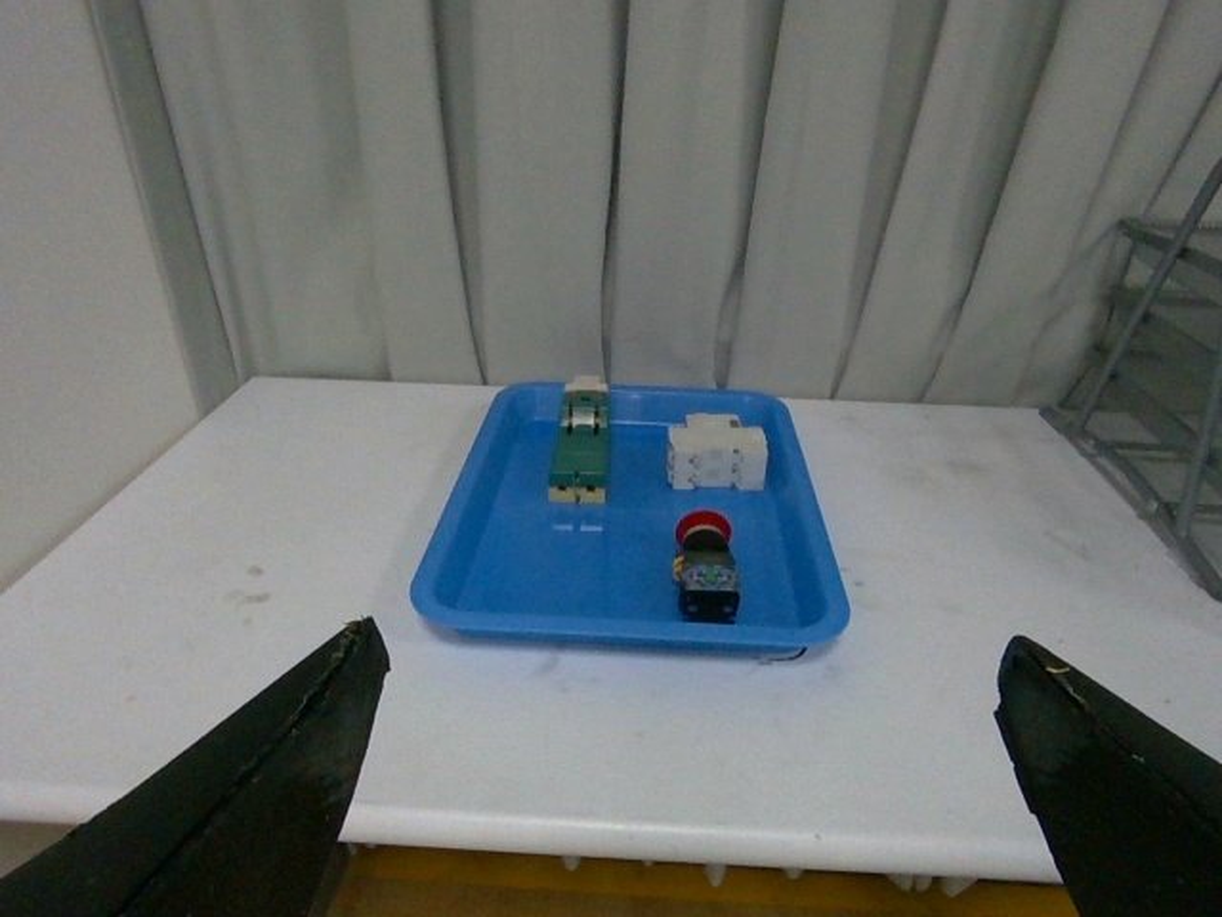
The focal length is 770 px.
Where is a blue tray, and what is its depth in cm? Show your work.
Position in the image: (520, 564)
Edge pixels: (445, 509), (823, 525)
Size in pixels = √((823 − 445)² + (525 − 509)²) = 378 px
True size ≈ 26.1 cm
Distance from the camera = focal length × true size / size in pixels = 770 × 26.1 / 378 = 53.2 cm
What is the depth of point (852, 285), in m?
0.689
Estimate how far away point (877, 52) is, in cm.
57.1
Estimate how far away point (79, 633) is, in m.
0.467
